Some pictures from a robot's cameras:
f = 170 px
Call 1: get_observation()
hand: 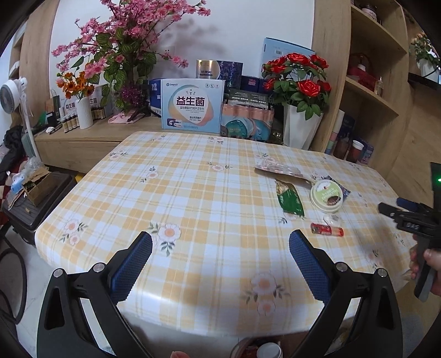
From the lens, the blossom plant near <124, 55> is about 0.563 m away.
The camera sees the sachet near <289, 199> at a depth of 0.355 m.
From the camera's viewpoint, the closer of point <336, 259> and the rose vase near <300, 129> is point <336, 259>.
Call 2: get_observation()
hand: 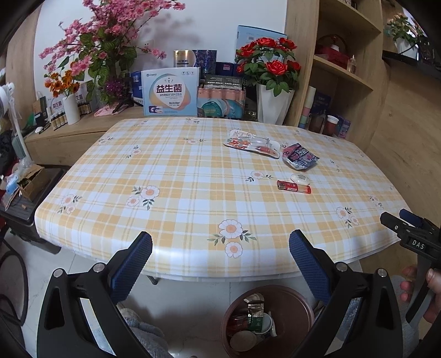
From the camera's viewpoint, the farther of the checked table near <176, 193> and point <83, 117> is point <83, 117>.
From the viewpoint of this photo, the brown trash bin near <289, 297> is 0.389 m away.
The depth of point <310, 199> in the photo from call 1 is 0.369 m.
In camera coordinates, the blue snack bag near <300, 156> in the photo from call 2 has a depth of 0.446 m.
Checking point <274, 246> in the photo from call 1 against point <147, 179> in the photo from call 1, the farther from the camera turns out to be point <147, 179> in the photo from call 1.
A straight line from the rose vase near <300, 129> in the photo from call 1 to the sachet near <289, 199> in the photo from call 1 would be 0.391 m long.
